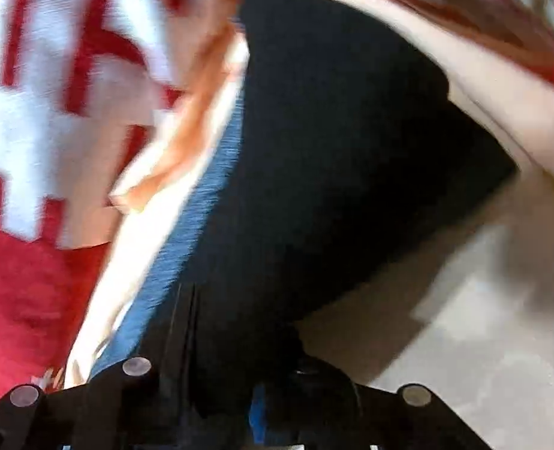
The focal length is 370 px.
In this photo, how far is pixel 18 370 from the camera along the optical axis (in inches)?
13.27

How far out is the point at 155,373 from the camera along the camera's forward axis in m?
0.074

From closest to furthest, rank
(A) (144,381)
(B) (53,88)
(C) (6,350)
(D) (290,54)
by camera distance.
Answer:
(A) (144,381) < (D) (290,54) < (B) (53,88) < (C) (6,350)

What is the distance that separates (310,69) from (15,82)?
186mm

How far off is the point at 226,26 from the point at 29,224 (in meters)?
0.208

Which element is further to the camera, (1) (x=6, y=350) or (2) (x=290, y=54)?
(1) (x=6, y=350)

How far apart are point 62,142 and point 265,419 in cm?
22.1

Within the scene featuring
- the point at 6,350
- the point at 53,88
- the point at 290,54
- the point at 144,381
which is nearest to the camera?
the point at 144,381

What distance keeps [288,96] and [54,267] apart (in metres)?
0.256

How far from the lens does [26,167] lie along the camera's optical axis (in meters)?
0.212

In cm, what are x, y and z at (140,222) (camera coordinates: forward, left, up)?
(27.0, 10.4, 0.1)

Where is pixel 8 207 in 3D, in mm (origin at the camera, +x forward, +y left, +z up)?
(227, 203, 10)

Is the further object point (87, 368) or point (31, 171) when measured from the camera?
point (87, 368)

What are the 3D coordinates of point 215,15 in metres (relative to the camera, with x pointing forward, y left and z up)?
(0.194, 0.033, 0.125)

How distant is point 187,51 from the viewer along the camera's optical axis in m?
0.197

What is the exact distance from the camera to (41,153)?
210 mm

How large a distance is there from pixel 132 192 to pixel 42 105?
0.086 m

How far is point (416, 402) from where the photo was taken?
0.228 ft

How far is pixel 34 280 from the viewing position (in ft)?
0.910

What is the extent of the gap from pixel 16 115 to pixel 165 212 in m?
0.128

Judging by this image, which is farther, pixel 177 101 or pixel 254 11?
pixel 177 101

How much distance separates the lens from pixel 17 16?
0.511 feet

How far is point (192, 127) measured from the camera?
0.729 feet
